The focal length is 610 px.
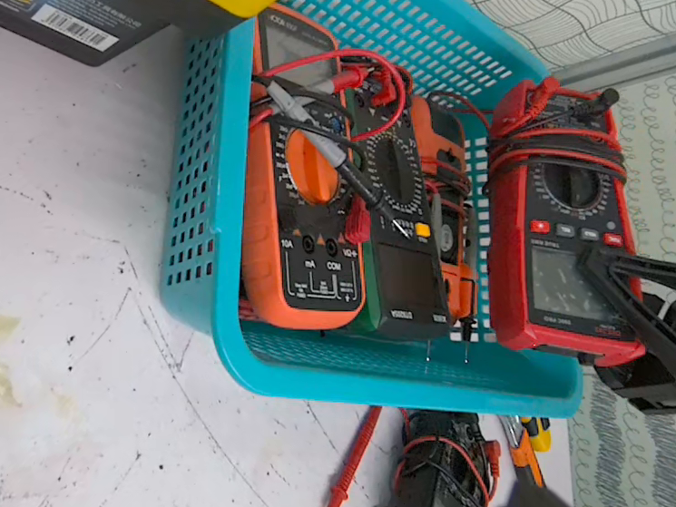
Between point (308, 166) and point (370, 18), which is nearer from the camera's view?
point (308, 166)

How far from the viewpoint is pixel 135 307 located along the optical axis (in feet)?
1.121

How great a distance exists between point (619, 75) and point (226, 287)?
2.303 feet

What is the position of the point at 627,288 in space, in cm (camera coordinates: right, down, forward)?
(17.7, 1.7, 43.7)

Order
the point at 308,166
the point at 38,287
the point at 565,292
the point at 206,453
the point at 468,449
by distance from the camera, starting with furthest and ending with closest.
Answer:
1. the point at 468,449
2. the point at 565,292
3. the point at 206,453
4. the point at 308,166
5. the point at 38,287

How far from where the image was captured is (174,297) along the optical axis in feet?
1.102

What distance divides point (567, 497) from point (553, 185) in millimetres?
384

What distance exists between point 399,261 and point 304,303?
10.9 centimetres

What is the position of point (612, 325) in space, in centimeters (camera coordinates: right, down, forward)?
(16.5, 3.9, 43.5)

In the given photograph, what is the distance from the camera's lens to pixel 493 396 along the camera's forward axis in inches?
16.20

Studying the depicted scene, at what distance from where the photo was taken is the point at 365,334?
1.278 feet

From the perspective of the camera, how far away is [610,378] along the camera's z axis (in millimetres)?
475

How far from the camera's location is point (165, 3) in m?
0.238

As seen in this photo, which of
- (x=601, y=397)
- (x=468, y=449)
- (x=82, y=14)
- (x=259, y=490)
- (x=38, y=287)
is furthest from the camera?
(x=601, y=397)

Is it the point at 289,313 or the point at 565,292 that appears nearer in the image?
the point at 289,313

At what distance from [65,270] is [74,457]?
90mm

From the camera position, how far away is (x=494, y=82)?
1.778 feet

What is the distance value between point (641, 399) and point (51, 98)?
0.431 meters

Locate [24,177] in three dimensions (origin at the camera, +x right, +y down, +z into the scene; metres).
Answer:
(-0.166, -0.037, 0.297)

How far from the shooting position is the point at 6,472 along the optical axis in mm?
280

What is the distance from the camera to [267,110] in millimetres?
311

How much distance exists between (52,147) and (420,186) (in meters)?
0.257

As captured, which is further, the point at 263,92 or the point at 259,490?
the point at 259,490
